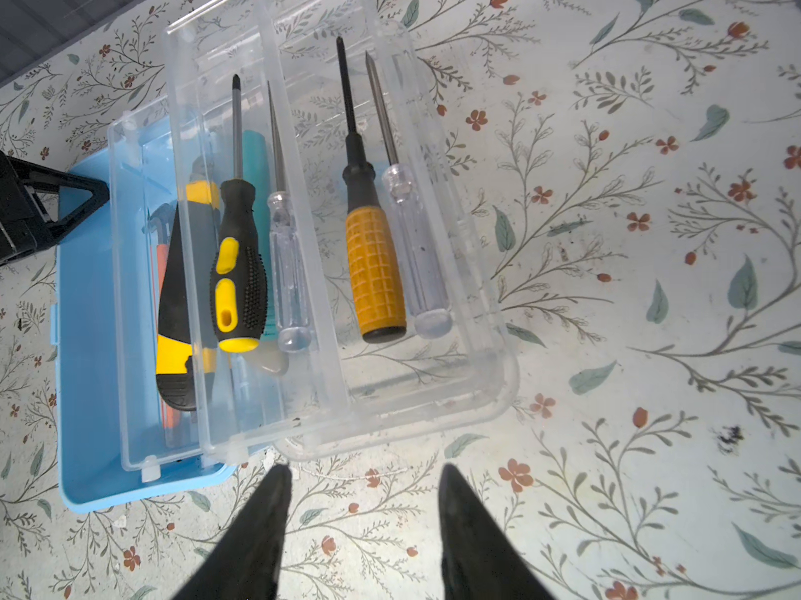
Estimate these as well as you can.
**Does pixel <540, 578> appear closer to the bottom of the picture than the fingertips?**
yes

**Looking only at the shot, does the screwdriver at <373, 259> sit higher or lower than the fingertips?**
higher

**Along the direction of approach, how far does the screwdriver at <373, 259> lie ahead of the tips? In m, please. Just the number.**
0.068

